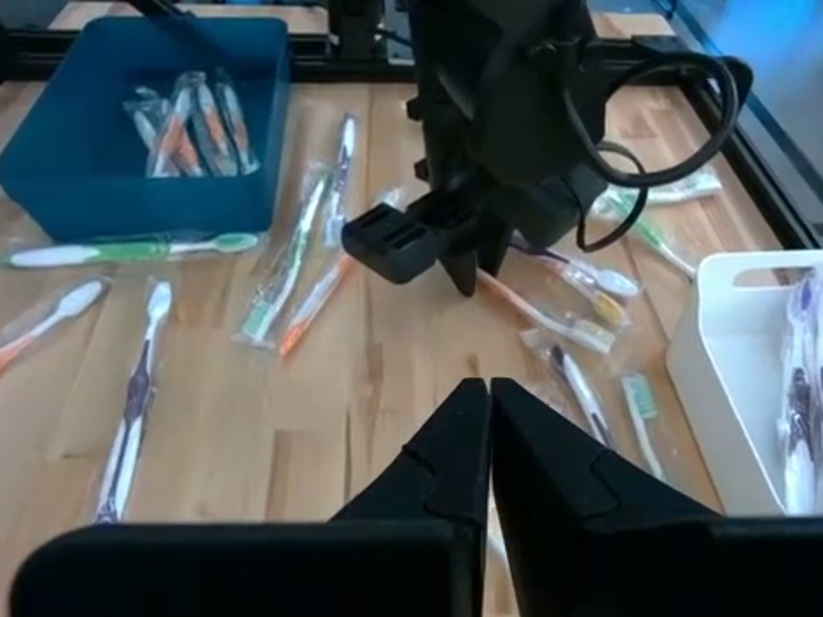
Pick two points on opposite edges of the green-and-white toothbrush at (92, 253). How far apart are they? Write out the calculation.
Physical span ≈ 18.3 cm
Endpoints: (2, 260), (256, 242)
Span in the image = sqrt((256 - 2)^2 + (260 - 242)^2) = 255 px
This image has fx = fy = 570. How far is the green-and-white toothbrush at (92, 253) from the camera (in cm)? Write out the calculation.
Depth = focal length * physical span / span in the image = 570 * 18.3 / 255 = 40.9 cm
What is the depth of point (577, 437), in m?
0.078
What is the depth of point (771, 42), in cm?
263.4
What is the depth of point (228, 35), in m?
0.551
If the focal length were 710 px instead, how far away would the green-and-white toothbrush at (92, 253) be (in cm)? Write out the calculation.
Depth = focal length * physical span / span in the image = 710 * 18.3 / 255 = 51.0 cm
